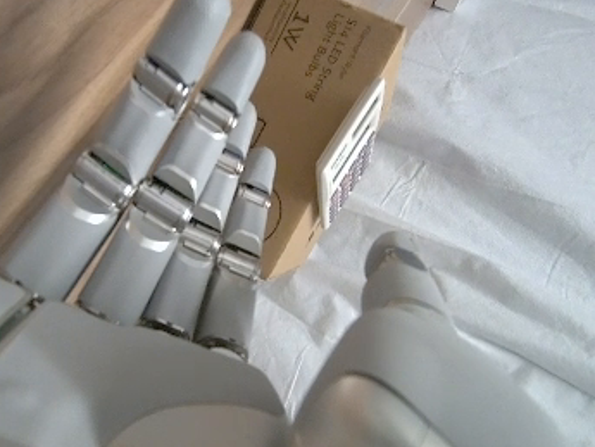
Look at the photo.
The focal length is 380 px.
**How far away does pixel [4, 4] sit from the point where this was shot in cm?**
Roughly 10.3 cm

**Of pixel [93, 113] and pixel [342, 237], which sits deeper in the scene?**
Pixel [342, 237]

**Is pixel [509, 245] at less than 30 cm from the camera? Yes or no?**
No

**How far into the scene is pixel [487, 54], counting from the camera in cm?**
Roughly 85.8 cm

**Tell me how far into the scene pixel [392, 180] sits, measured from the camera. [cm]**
Roughly 77.1 cm

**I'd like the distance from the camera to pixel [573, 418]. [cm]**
Roughly 63.0 cm

